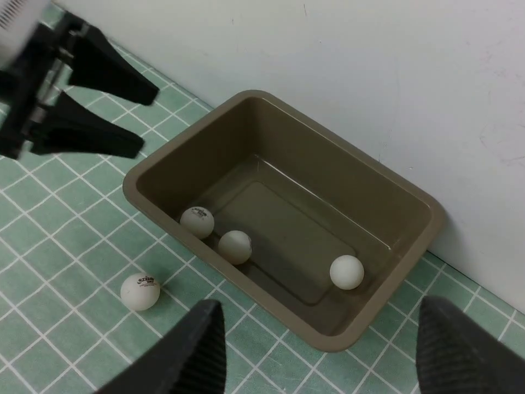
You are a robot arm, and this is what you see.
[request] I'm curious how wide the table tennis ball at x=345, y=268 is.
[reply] About 3.9 centimeters across.
